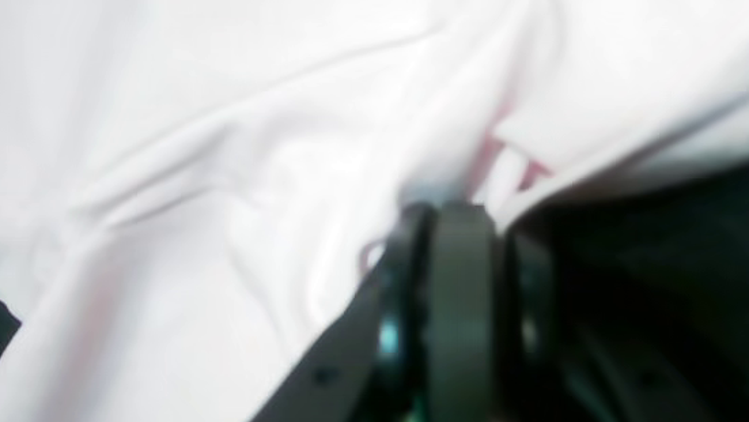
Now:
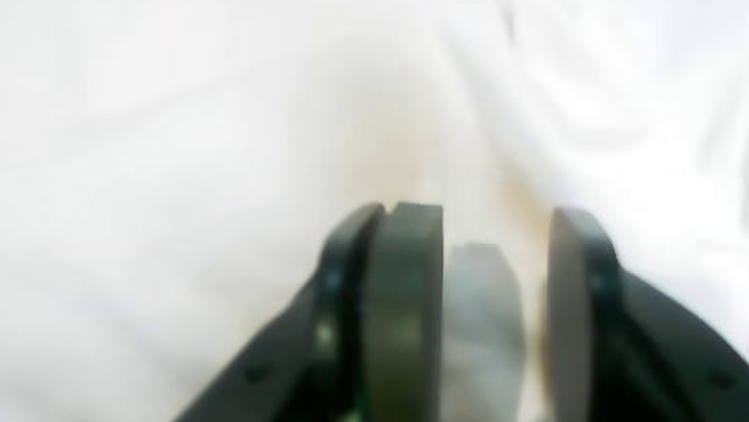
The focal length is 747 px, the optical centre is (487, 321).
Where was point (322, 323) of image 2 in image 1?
on the gripper
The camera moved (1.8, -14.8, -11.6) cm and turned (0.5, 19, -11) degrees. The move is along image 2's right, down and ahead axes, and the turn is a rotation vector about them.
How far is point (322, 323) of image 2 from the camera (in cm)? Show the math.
Same point in image 1: it moves with the camera, so can't triangulate
Depth by eye: about 9.1 cm
